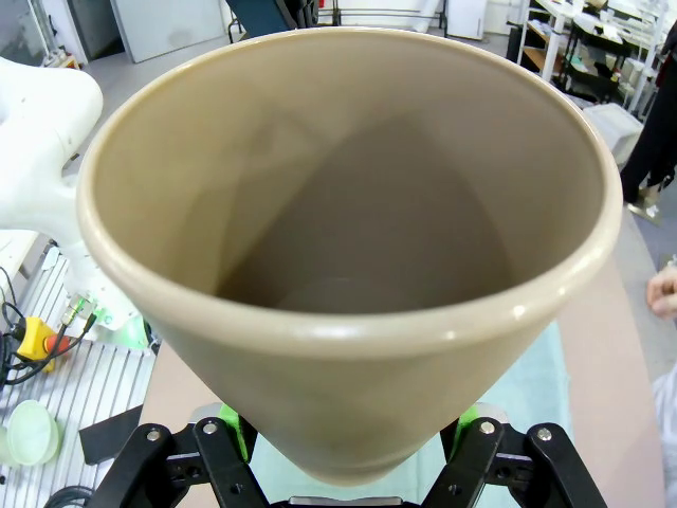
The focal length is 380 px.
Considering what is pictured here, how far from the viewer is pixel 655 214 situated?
1599 millimetres

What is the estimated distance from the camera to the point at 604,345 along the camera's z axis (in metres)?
0.37

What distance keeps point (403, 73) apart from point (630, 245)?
6.579ft

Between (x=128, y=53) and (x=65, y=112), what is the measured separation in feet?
13.07

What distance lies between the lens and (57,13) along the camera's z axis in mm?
2837

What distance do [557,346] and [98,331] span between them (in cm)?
69.4

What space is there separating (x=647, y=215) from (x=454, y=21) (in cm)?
234.0

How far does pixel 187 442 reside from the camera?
90mm

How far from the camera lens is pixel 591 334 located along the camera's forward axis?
38.5 cm

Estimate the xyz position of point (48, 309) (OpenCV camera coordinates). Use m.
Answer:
(-0.593, 0.095, 0.608)

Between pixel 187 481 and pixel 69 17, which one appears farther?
pixel 69 17

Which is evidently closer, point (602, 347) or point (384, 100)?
point (384, 100)

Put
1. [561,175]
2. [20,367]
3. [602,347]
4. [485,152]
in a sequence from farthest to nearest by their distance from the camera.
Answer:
[20,367] → [602,347] → [485,152] → [561,175]

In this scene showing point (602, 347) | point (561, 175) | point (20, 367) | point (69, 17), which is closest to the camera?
point (561, 175)

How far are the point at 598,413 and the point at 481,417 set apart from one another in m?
0.35

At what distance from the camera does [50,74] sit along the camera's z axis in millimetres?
369

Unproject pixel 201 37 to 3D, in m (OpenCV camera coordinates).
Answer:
(-1.436, -2.278, 3.253)

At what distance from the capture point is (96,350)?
56.0 cm

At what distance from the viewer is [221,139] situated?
10.4cm

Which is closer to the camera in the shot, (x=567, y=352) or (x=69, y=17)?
(x=567, y=352)

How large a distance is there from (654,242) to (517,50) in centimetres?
180.2

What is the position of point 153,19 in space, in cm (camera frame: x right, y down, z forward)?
(-189.0, -242.4, 296.7)

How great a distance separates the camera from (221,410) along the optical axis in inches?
4.09
